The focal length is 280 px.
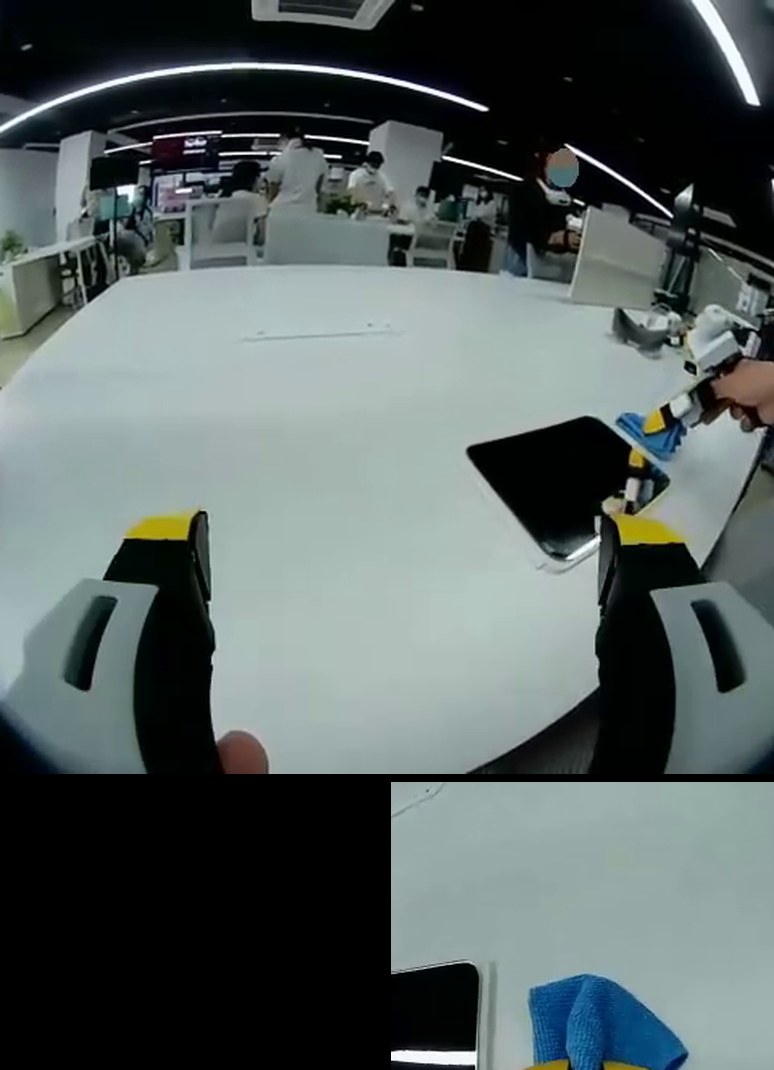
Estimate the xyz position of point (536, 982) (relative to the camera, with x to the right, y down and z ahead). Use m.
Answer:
(-0.026, 0.032, 0.153)

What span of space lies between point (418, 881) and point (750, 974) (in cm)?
27.4

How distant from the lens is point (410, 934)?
0.640 feet

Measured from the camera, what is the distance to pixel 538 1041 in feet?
0.39

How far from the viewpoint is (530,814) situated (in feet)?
0.81

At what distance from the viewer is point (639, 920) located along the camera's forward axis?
0.536ft

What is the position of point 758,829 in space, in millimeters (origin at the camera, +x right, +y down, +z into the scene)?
(145, -81, 189)

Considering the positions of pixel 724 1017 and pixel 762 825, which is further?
pixel 762 825

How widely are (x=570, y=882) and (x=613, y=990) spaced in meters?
0.09

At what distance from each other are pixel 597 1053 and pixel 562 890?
4.45 inches

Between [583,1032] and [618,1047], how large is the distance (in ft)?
0.06

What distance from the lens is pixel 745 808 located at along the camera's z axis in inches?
8.08

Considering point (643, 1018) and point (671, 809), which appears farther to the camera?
point (671, 809)

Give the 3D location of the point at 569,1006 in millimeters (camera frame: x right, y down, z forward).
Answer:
(-6, 36, 122)

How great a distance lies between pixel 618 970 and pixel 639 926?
3.0cm

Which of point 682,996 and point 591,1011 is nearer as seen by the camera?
point 591,1011

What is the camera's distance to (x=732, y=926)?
5.90 inches

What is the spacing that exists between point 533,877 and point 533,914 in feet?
0.11

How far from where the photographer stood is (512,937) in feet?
0.57

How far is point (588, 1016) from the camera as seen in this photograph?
113 millimetres

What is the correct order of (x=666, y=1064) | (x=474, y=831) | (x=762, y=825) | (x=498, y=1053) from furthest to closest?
(x=474, y=831) → (x=762, y=825) → (x=498, y=1053) → (x=666, y=1064)

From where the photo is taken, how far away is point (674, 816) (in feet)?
0.69

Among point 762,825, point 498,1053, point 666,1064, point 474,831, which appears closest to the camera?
point 666,1064
